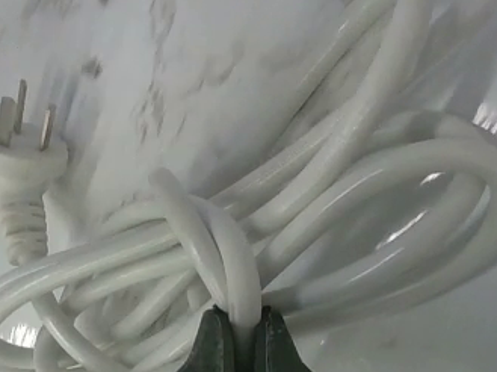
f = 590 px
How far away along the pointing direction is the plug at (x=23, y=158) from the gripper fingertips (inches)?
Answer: 3.0
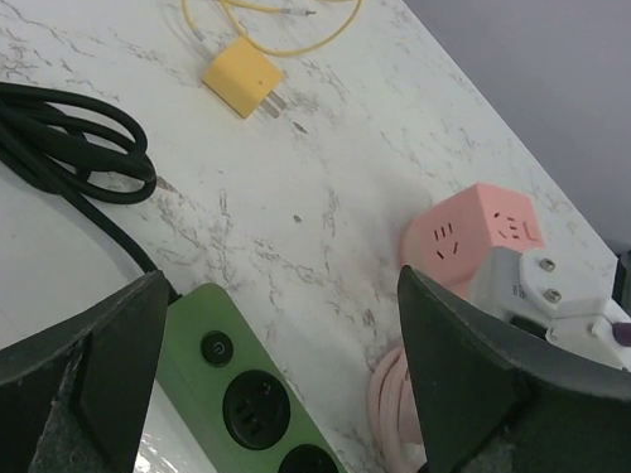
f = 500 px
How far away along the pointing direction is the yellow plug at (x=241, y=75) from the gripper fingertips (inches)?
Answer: 8.2
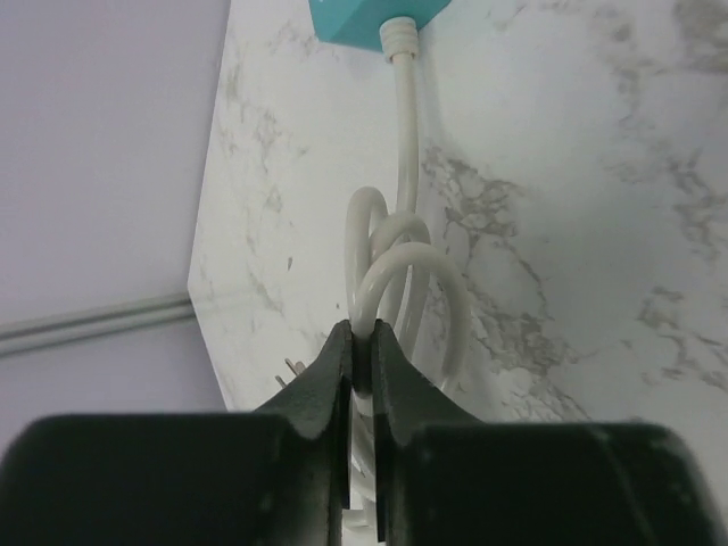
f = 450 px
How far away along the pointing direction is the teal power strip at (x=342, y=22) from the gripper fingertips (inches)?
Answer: 3.4
